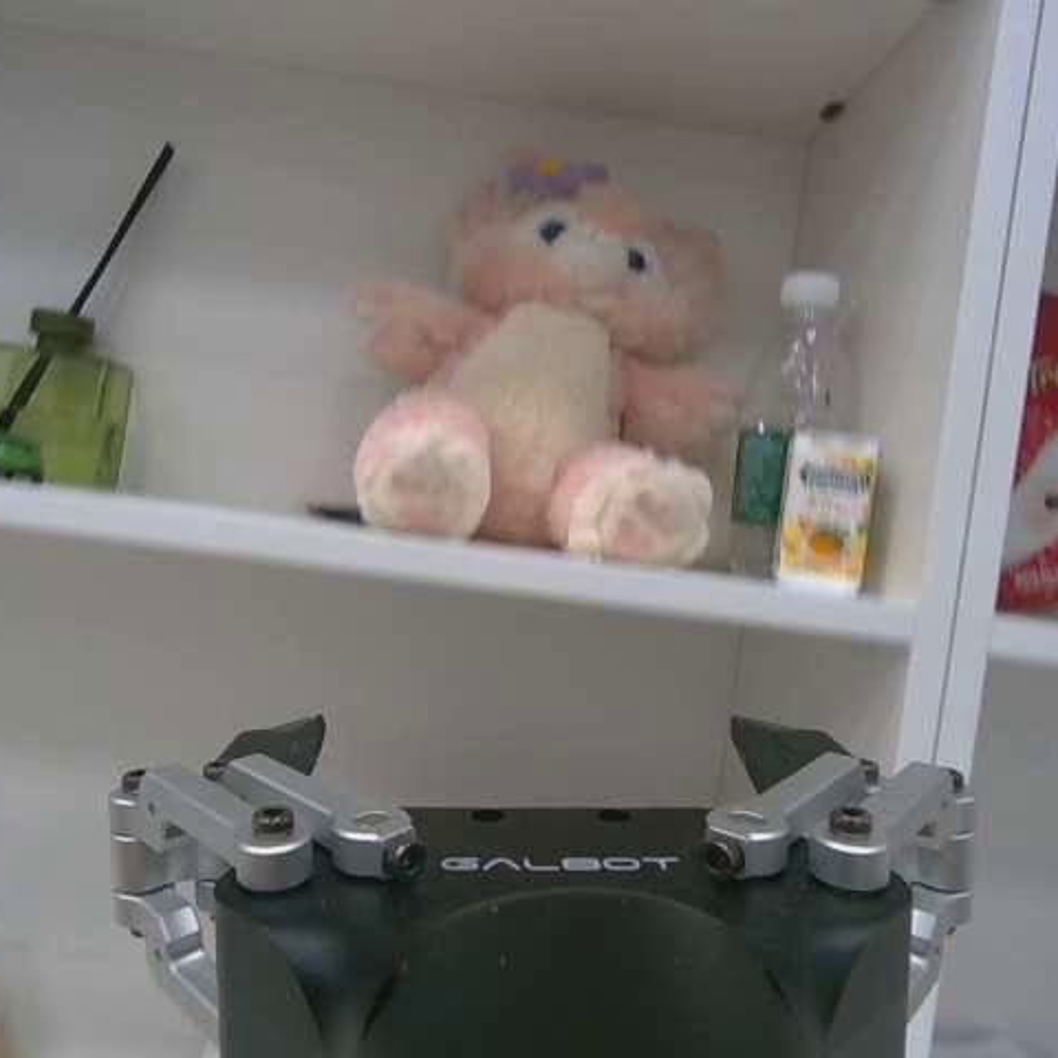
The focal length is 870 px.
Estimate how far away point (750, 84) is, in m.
0.570
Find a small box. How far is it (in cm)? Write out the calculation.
Position in the image: (829, 497)
Edge pixels: (784, 506), (869, 516)
Size in the image = sqrt((869 - 784)^2 + (516 - 506)^2) = 86 px
Real size ≈ 4.1 cm
Depth = focal length * real size / size in the image = 870 * 4.1 / 86 = 41.5 cm
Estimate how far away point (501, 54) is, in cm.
57.0
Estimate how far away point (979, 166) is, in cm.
40.4
